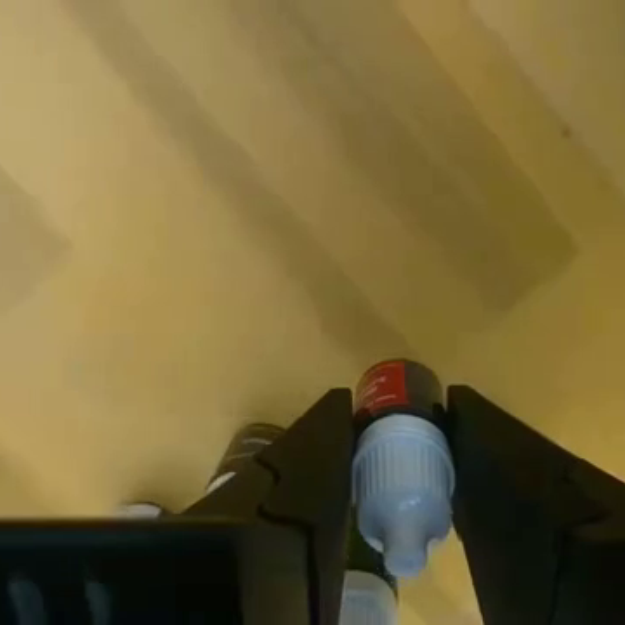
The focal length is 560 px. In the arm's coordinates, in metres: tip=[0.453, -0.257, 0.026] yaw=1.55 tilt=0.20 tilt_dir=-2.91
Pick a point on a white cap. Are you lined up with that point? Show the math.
White cap: pixel (401, 460)
Where the gripper would land: (405, 416)
Error right in the picture ≈ -0.002 m
Error up in the picture ≈ 0.001 m
Picture right, in the arm's axes = (cos(yaw), sin(yaw)) = (cos(1.55), sin(1.55)) = (0.021, 1.000)
Picture up, in the arm's axes = (-sin(yaw), cos(yaw)) = (-1.000, 0.021)
Move = error right × picture right + error up × picture up = -0.002 × (0.021, 1.000) + 0.001 × (-1.000, 0.021) = (-0.001, -0.002) m
Goal = tip + move = (0.453, -0.257) + (-0.001, -0.002) = (0.452, -0.259) m
Length of the move = √((-0.001)² + (-0.002)²) = 0.002 m
Lined up (within 0.02 m)? 0.002 < 0.02, so yes
